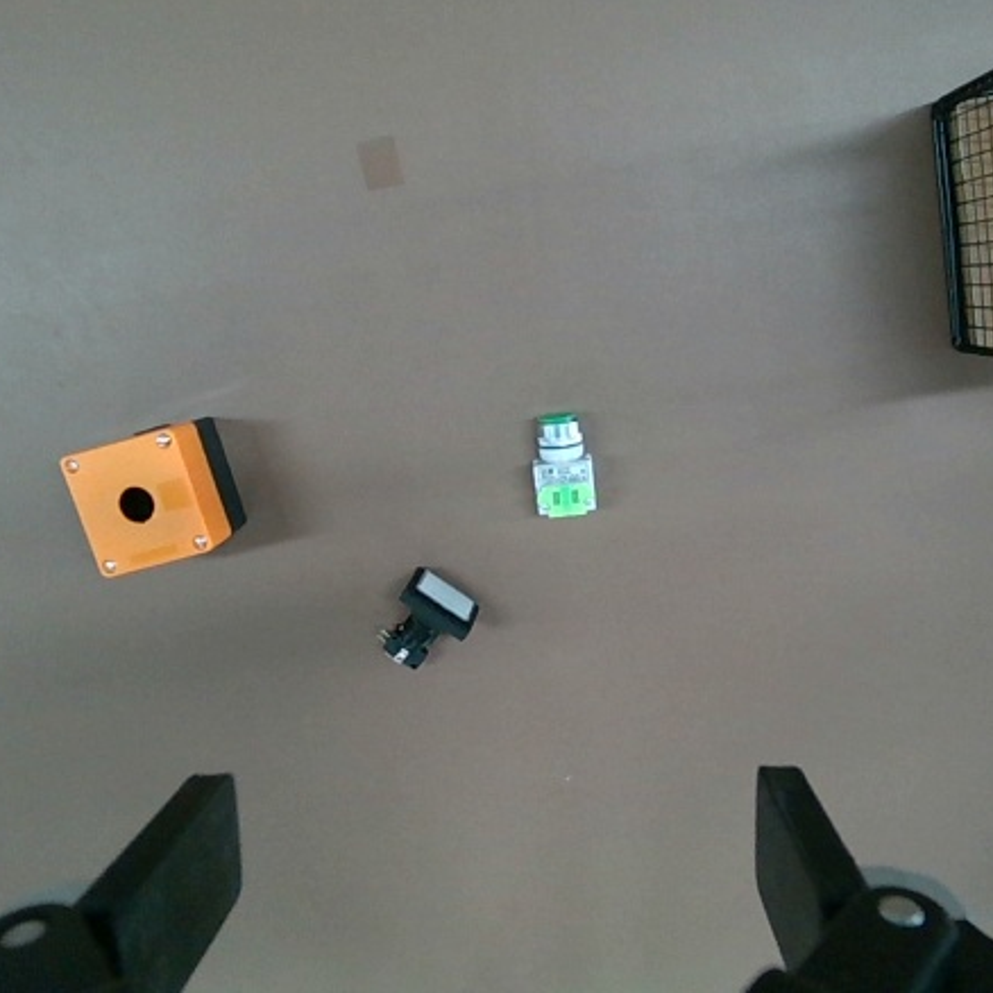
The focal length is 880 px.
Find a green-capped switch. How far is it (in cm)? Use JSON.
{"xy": [563, 472], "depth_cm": 55.3}
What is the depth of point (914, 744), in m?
0.619
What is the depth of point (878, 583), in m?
0.596
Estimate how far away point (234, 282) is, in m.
0.553
